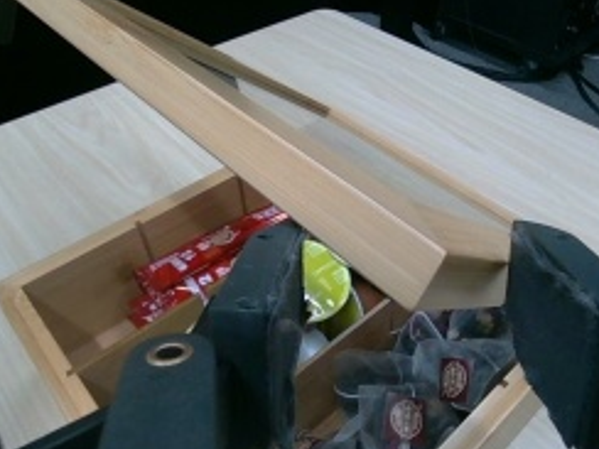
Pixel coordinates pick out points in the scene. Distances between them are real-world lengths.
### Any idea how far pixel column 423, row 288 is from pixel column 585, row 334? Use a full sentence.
Pixel column 423, row 288 and pixel column 585, row 334 sit about 22 millimetres from each other.

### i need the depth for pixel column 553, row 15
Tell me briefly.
The depth of pixel column 553, row 15 is 1579 millimetres.

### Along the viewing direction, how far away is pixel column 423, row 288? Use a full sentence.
From where the picture was taken, pixel column 423, row 288 is about 76 millimetres away.

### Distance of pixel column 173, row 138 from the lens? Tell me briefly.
The depth of pixel column 173, row 138 is 515 millimetres.

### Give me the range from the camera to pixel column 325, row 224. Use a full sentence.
Pixel column 325, row 224 appears at a camera distance of 87 millimetres.

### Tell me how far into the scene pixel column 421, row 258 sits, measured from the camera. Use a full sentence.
The range from the camera to pixel column 421, row 258 is 76 millimetres.

